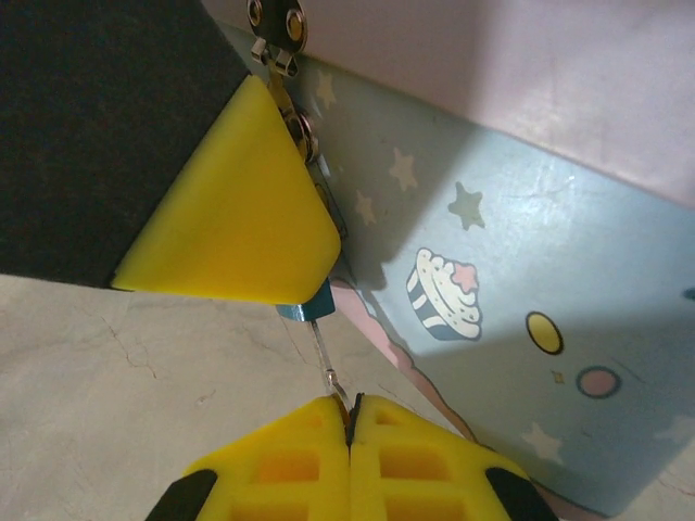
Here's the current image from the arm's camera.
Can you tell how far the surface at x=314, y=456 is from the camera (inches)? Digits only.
3
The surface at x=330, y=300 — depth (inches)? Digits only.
4
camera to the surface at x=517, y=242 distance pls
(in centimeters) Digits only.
6
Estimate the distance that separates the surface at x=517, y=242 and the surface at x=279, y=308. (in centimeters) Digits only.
5
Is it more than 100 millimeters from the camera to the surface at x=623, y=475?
No.
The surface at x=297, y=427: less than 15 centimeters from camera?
Yes.
